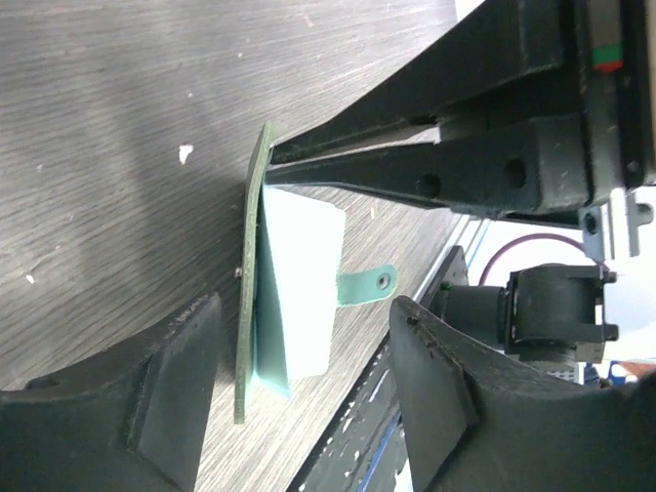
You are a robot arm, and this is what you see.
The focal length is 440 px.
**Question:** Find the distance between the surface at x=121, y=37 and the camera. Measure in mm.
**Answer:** 168 mm

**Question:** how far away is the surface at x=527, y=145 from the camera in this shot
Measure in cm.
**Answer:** 10.7 cm

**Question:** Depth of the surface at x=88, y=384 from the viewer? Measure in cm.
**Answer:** 7.0 cm

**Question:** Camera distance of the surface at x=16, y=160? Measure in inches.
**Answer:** 5.3 in

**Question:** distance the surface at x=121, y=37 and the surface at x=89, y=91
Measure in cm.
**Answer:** 2.8 cm

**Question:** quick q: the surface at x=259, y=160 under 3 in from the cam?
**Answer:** nope

